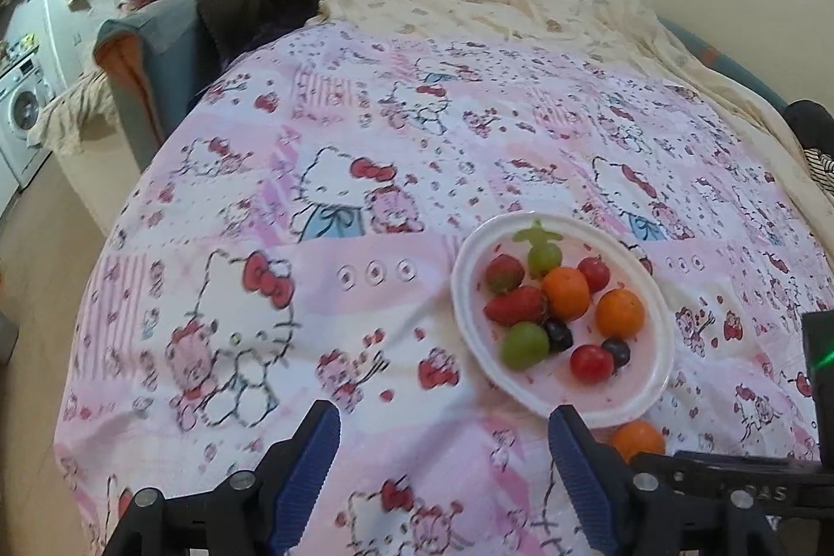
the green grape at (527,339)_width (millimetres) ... 36
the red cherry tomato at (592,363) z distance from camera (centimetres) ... 24.9
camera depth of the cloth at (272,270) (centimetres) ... 23.9
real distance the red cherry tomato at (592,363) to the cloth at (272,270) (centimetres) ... 24.2
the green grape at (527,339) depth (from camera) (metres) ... 0.242
